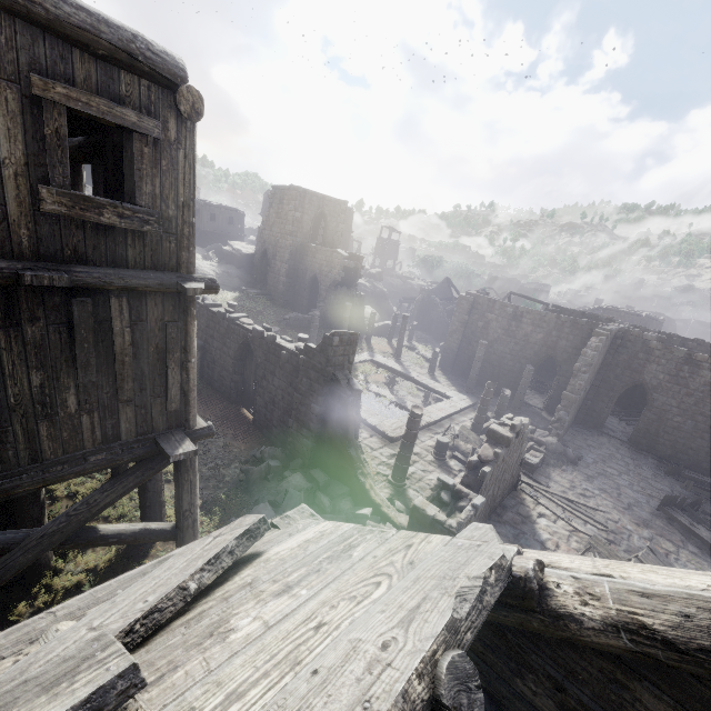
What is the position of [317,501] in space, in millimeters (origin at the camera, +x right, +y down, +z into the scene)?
(-1196, 4559, 11094)

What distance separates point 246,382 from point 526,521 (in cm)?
1293

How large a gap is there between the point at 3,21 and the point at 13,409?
4305 mm

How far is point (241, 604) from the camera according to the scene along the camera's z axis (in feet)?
6.87

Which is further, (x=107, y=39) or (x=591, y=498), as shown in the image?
(x=591, y=498)

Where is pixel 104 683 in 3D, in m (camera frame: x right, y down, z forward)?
(-0.91, 1.19, 1.29)

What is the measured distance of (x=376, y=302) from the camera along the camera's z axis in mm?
46375

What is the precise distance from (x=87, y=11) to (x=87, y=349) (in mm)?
3993

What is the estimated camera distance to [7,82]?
12.3 feet

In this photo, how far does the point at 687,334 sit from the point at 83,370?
8976 cm

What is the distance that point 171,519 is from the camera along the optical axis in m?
9.59

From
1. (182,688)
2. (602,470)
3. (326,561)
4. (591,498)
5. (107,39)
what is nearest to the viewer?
(182,688)

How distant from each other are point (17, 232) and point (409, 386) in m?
23.5

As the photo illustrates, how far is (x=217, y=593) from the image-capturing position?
7.52 ft

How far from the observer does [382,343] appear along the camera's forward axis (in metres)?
33.9

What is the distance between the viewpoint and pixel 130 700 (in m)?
1.46

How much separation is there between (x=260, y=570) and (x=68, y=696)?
132 centimetres

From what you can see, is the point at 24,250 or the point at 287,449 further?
the point at 287,449

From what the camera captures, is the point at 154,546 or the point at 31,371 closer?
the point at 31,371

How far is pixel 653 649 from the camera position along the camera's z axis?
1.64m

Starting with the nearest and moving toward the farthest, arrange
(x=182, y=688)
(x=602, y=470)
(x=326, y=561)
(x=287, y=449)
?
(x=182, y=688)
(x=326, y=561)
(x=287, y=449)
(x=602, y=470)

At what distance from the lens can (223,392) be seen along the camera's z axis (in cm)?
1725

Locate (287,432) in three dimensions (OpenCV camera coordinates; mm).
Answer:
(-2674, 3022, 13914)
